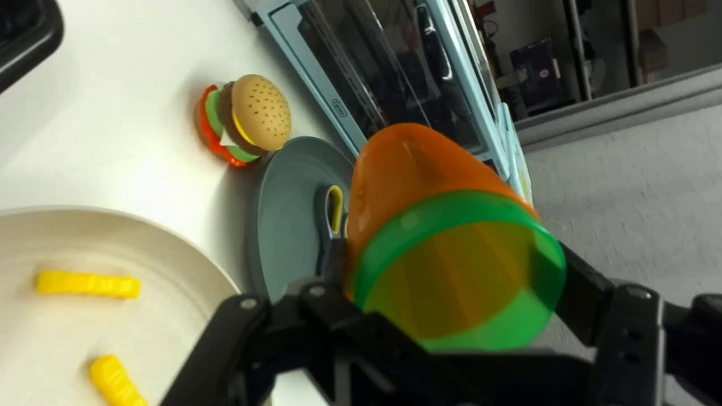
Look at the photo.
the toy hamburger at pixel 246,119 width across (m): 0.08
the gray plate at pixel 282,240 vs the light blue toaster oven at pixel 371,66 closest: gray plate
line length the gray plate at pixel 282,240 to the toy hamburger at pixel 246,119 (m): 0.12
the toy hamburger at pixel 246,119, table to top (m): 0.06
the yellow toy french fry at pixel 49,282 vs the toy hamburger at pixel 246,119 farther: toy hamburger
